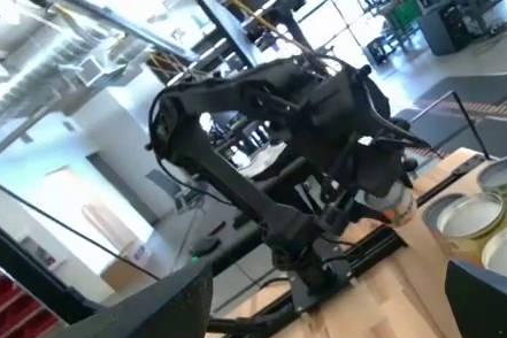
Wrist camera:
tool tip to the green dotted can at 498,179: 44 cm
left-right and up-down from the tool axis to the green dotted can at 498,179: right 24 cm and down 7 cm
